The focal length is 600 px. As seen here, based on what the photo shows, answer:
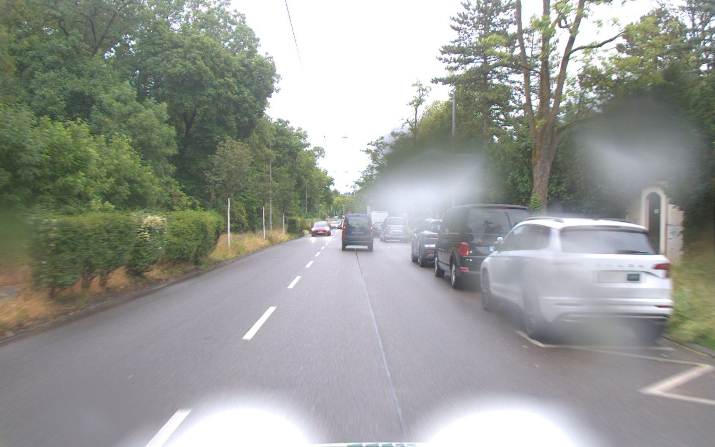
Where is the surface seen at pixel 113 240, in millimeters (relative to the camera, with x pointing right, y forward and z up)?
(-4995, 11997, -392)

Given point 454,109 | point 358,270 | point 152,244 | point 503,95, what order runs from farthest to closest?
1. point 454,109
2. point 503,95
3. point 358,270
4. point 152,244

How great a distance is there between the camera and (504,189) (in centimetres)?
2888

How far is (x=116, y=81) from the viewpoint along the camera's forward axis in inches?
1530

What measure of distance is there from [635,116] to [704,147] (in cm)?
666

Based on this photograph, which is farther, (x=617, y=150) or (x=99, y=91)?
(x=99, y=91)

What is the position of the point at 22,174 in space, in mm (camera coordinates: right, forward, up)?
(-12516, 22085, 1572)

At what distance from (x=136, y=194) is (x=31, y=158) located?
27.0ft

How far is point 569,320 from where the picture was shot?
7.55m

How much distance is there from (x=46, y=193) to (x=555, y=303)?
20.3m

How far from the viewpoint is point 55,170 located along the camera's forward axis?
26113 millimetres

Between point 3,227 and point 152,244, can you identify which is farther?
point 3,227

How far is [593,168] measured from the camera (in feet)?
68.1

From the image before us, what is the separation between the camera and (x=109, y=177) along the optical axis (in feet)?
93.0

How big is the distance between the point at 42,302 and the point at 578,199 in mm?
17845

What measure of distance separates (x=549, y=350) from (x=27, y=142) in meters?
21.4

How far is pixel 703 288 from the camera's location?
8.73 metres

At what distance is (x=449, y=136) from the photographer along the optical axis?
5218 cm

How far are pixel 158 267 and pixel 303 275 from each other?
3.96 metres

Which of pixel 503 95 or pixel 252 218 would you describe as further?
pixel 252 218

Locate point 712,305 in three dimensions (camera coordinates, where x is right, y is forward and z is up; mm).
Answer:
(4822, 8314, -1129)

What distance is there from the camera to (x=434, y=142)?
50145mm

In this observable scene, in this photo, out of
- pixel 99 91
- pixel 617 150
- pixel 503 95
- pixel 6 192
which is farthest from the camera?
pixel 503 95
